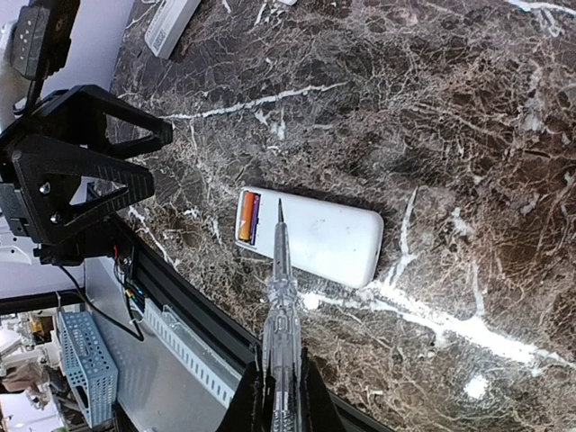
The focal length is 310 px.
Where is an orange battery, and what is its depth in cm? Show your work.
Pixel: (248, 197)
Edges: (244, 240), (249, 191)
Size in pixels = sqrt((249 - 244)^2 + (240 - 191)^2) = 49 px
Actual size: about 4.4 cm
Depth = focal length * actual size / size in pixels = 310 * 4.4 / 49 = 27.8 cm
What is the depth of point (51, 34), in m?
0.11
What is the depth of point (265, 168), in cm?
27.1
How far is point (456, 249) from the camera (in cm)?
17.3
